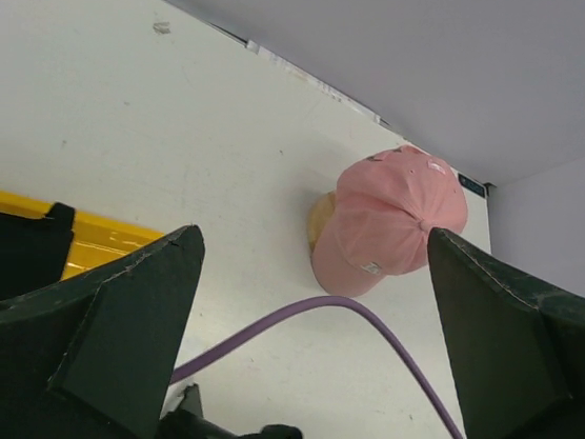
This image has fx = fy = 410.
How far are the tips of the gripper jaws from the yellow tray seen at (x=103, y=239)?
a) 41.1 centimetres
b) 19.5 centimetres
a) 41.1 centimetres
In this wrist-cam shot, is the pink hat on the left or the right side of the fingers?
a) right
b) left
a) right
